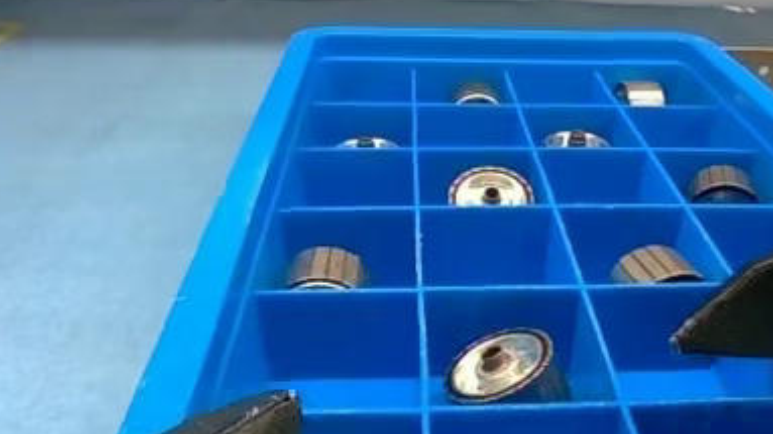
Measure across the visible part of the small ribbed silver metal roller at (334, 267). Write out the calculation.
Actual span ≈ 2.2 cm
Opposite edges: (291, 267), (362, 267)
Apparent span = 362 − 291 = 71 px
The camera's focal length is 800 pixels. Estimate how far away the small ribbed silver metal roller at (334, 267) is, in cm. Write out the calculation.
Distance = focal length × actual span / apparent span = 800 × 2.2 / 71 = 24.8 cm
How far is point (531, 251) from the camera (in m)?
0.291
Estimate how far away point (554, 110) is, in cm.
37.2
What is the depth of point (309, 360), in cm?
24.4
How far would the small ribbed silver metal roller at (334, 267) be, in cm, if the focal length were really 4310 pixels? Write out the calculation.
Distance = focal length × actual span / apparent span = 4310 × 2.2 / 71 = 133.5 cm
